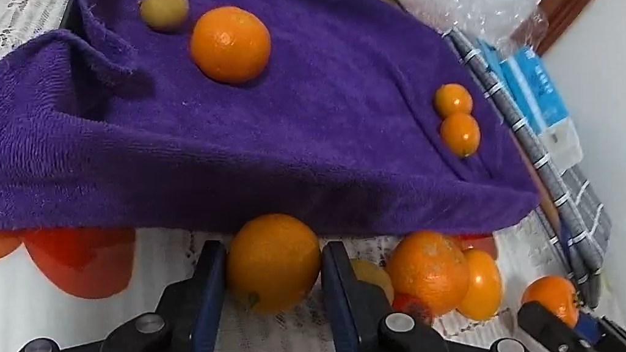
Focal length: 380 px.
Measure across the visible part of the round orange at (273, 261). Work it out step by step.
Real span ≈ 3.2 cm
Edge pixels: (273, 214), (273, 313)
Apparent span = 313 - 214 = 99 px
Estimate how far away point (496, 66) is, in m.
0.402
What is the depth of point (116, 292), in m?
0.107
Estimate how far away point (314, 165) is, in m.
0.130
